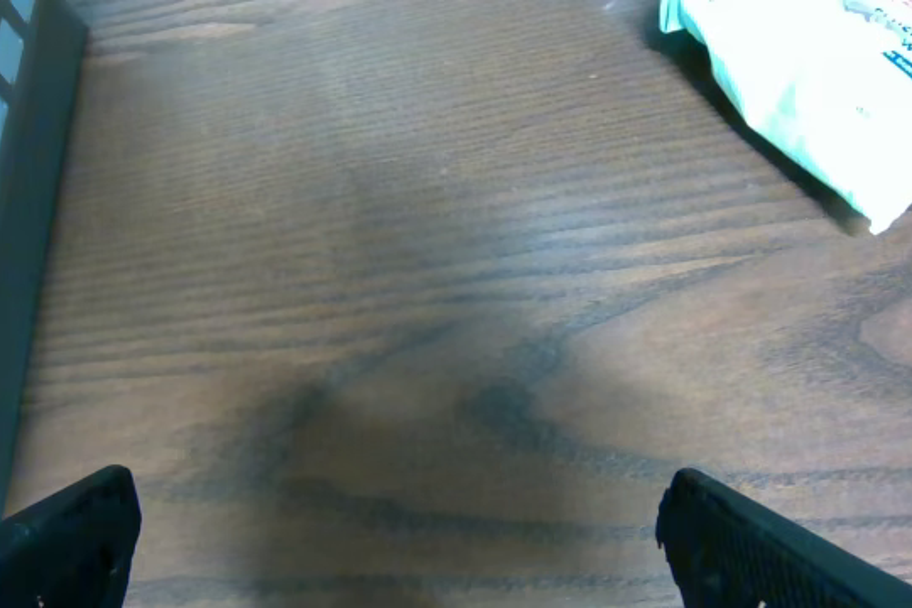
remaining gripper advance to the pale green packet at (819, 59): 127mm.
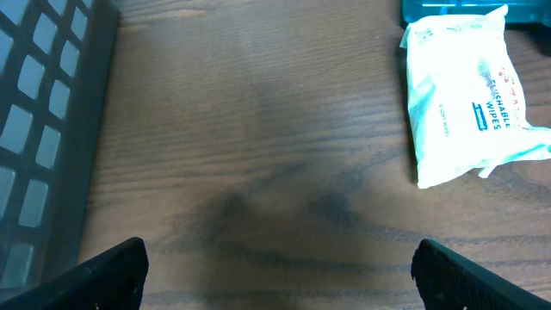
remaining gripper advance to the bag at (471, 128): 77mm.
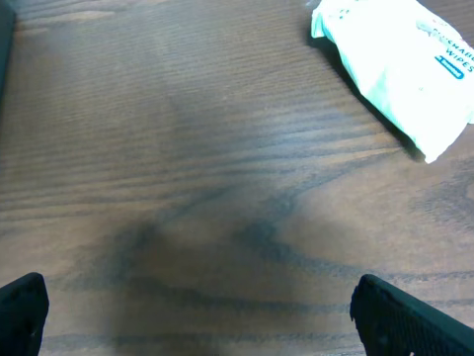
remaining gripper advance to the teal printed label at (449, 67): 111mm.
